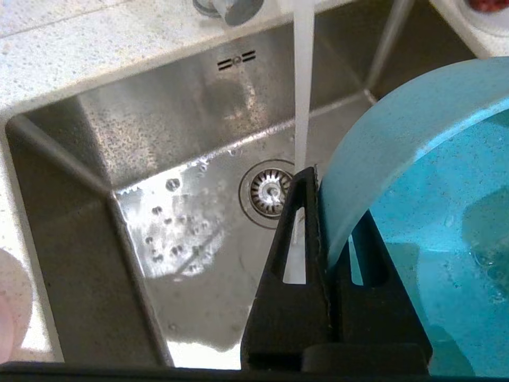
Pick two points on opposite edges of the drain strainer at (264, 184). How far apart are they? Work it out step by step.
Physical span ≈ 11.0 cm
Opposite edges: (253, 221), (273, 159)
Span in the image = √((273 − 253)² + (221 − 159)²) = 65 px
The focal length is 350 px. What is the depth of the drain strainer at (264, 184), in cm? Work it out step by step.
Distance = focal length × physical span ÷ span in the image = 350 × 11.0 ÷ 65 = 59.2 cm
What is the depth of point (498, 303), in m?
0.15
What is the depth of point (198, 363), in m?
0.47
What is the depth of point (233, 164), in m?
0.57
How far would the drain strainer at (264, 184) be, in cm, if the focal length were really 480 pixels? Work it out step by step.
Distance = focal length × physical span ÷ span in the image = 480 × 11.0 ÷ 65 = 81.2 cm
